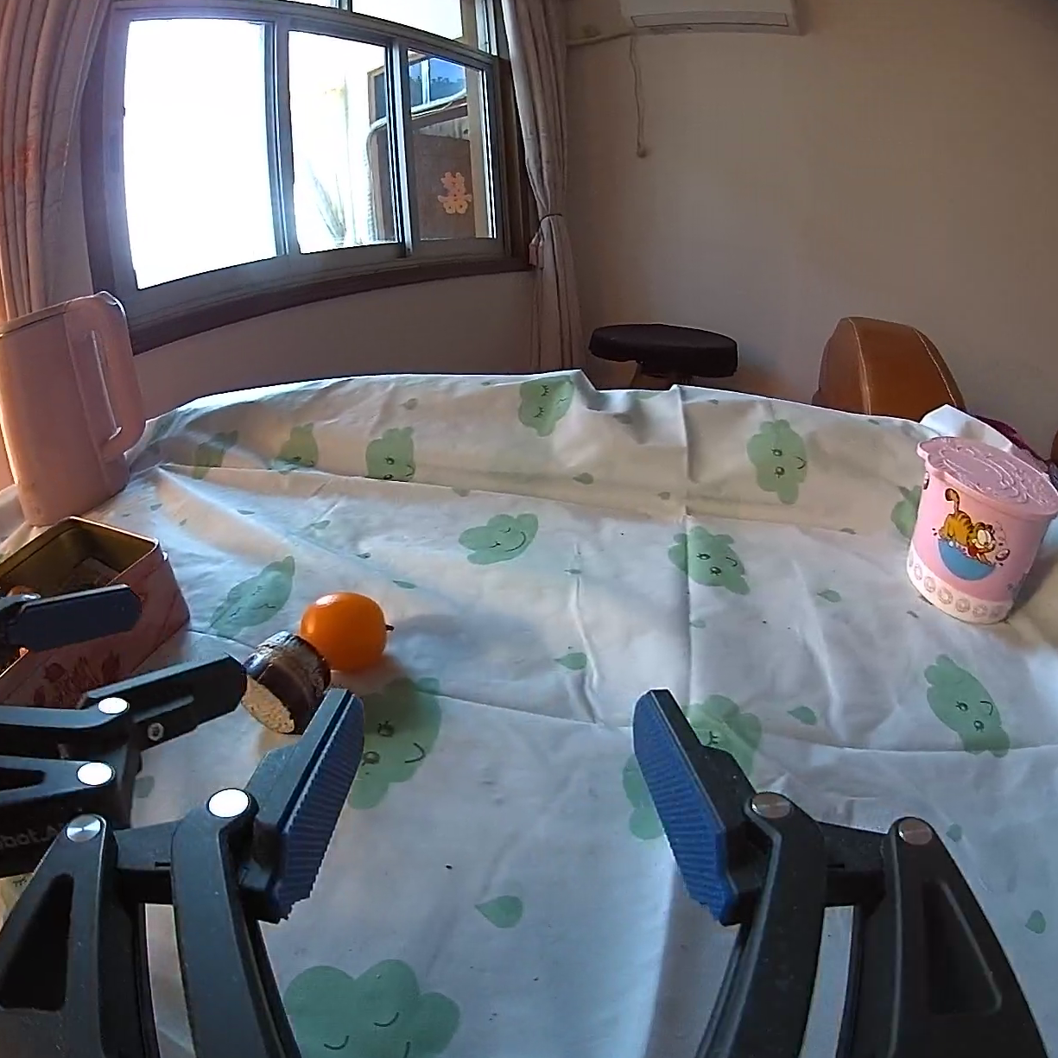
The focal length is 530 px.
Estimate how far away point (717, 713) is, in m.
0.187
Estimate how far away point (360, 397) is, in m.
0.427
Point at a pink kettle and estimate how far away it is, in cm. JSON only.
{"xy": [69, 402], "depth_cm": 37.2}
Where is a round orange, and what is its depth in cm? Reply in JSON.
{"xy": [343, 625], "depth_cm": 21.9}
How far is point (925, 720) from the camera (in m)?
0.170
